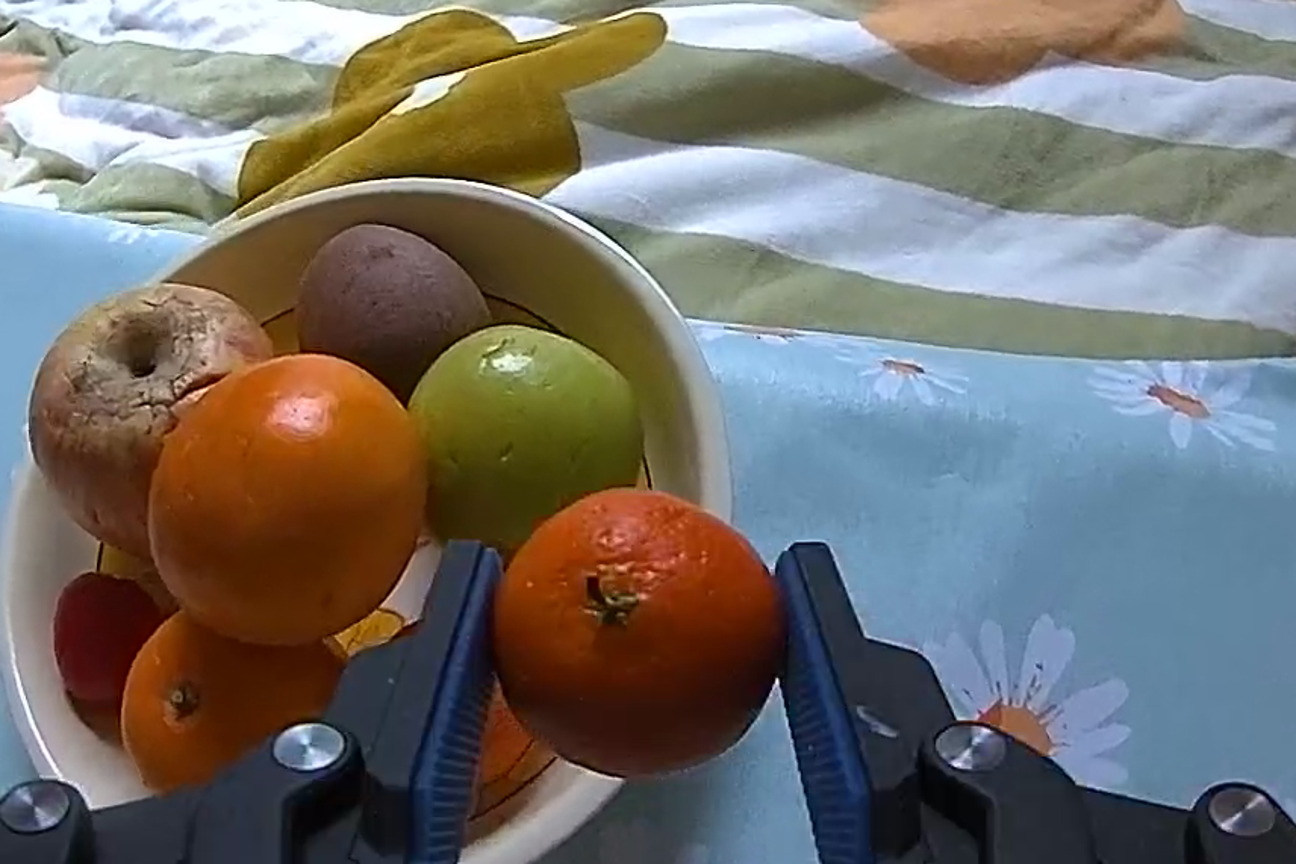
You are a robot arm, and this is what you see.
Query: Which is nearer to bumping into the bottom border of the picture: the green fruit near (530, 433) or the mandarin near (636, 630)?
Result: the mandarin
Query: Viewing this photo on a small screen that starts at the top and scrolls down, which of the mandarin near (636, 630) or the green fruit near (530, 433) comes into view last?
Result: the mandarin
